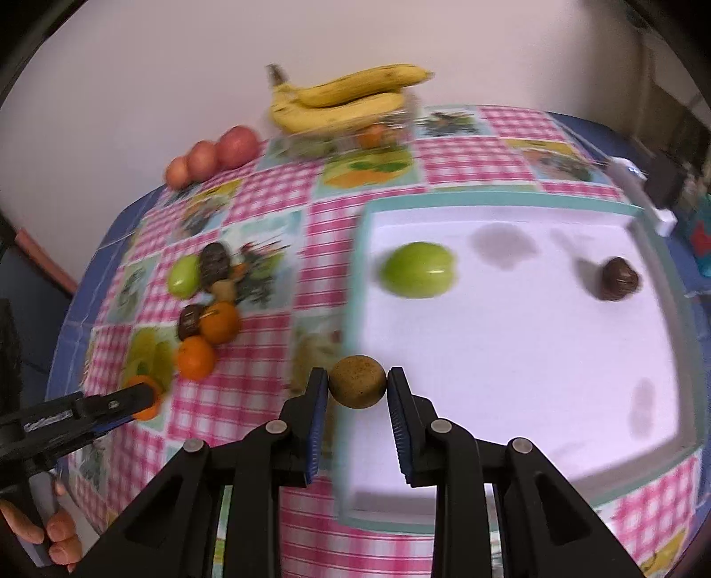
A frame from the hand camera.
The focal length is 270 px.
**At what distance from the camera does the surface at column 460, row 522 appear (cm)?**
around 4.2 cm

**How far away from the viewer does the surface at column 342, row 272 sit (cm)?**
around 22.5 cm

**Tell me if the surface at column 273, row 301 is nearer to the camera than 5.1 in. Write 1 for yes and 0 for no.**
0

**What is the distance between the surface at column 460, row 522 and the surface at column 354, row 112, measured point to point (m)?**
around 0.349 m

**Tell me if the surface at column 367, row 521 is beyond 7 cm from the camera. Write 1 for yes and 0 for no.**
1

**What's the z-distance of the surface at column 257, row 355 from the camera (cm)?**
around 20.6 cm

